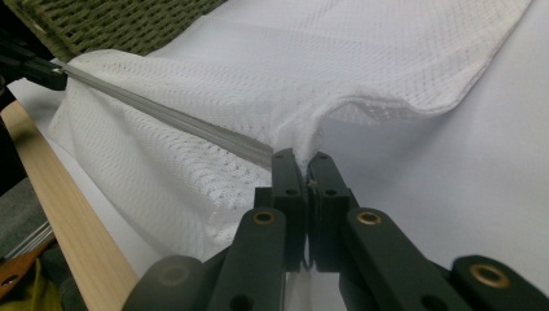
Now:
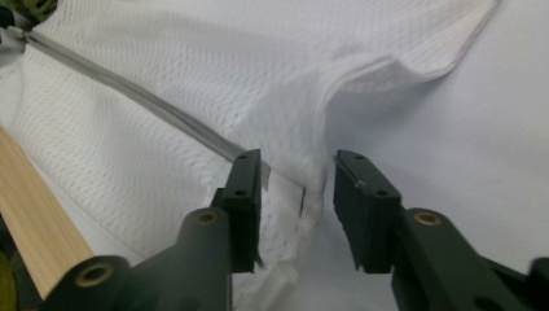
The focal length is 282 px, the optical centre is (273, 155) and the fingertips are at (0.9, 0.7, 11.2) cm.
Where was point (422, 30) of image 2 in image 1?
[426, 80]
